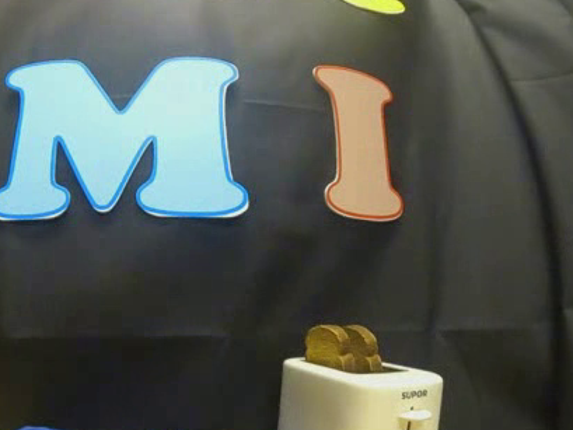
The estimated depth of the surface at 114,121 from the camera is 26 inches.
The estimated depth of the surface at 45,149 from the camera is 24 inches.
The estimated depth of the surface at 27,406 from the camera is 19 inches.
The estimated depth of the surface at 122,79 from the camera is 27 inches.
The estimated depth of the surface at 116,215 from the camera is 24 inches.
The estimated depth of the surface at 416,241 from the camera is 31 inches.
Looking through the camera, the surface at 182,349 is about 23 inches away.
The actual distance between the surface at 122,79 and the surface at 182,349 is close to 20 inches.
